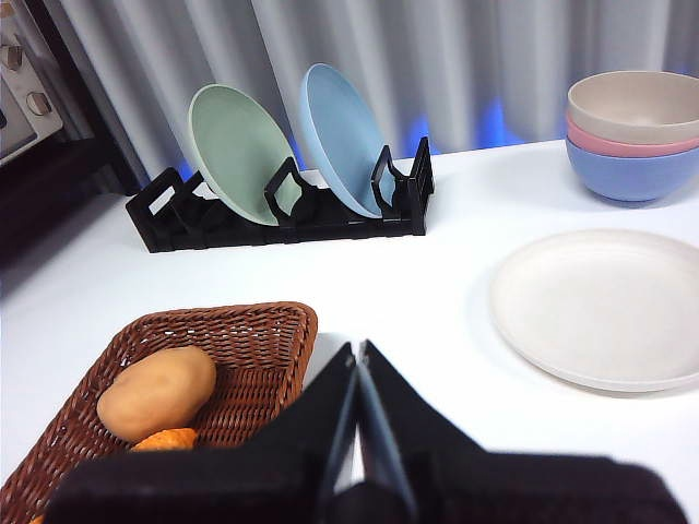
closer to viewer pixel (228, 228) vs the plate near (601, 306): The plate near (601, 306)
estimated depth of the dish rack near (284, 213): 24.4 in
depth order pixel (255, 216) vs pixel (203, 342) - farther: Pixel (255, 216)
depth order pixel (21, 368) vs pixel (406, 433) - farther: Pixel (21, 368)
pixel (190, 245) distance to camera: 25.7 in
pixel (523, 451) camera range: 13.1 in
the dish rack near (284, 213) / the plate near (601, 306) distance: 14.7 in
